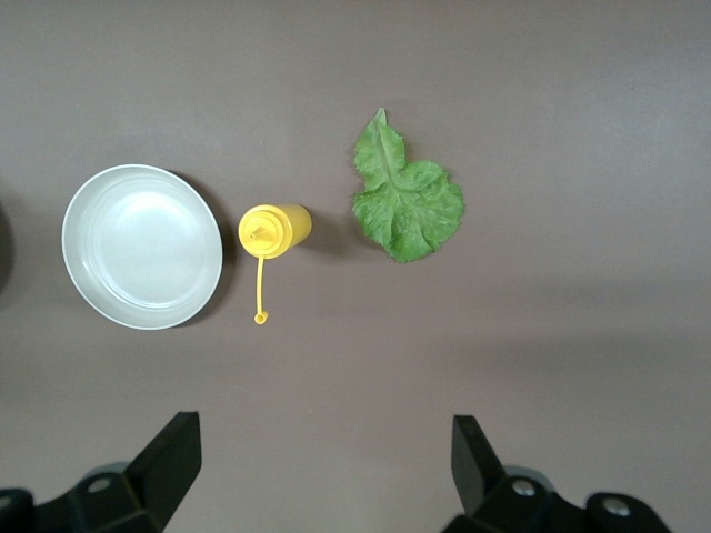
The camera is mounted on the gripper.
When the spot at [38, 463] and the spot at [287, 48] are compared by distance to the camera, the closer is the spot at [287, 48].
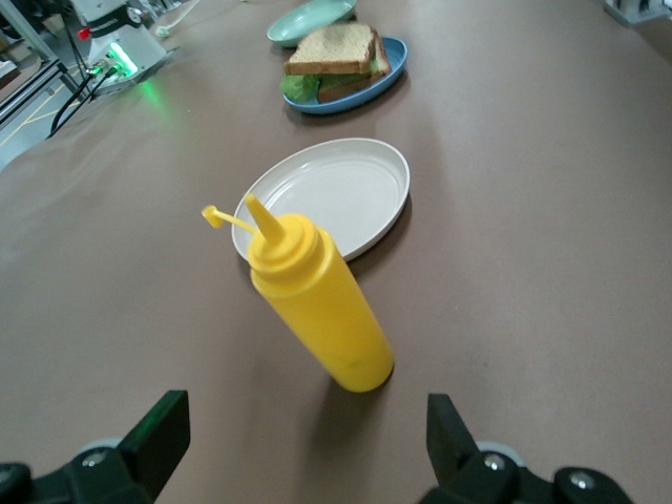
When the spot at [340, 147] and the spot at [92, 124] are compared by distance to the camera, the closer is the spot at [340, 147].
